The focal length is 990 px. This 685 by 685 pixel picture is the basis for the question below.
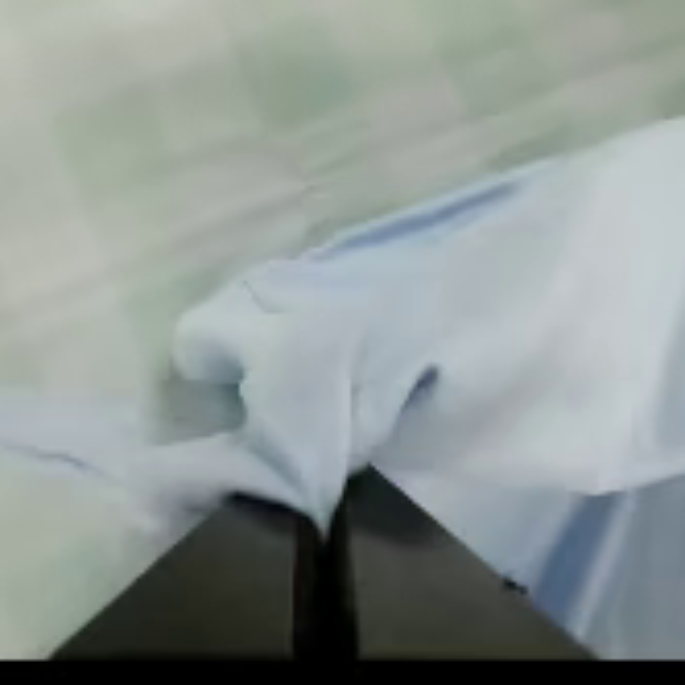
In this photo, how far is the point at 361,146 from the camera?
40.2cm

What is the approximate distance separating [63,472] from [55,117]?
13.9 centimetres

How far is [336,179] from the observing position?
39.8 cm

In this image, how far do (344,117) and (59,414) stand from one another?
6.41 inches

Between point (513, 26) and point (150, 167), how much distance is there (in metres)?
0.164

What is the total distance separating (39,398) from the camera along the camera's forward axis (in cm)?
37.0

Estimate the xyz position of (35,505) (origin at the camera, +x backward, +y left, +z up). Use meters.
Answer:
(-0.364, 0.113, -0.060)

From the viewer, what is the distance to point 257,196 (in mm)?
393

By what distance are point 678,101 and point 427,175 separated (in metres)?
0.116

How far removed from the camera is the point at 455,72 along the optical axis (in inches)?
16.21

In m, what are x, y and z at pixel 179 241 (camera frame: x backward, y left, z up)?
(-0.386, 0.064, 0.040)

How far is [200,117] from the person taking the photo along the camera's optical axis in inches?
15.56

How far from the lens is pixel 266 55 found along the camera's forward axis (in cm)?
40.3

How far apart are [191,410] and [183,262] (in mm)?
58

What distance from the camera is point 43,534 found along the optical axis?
1.192 ft

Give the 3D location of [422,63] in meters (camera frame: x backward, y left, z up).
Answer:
(-0.410, -0.033, 0.116)

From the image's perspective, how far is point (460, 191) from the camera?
382 millimetres

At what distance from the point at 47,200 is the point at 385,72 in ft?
0.479
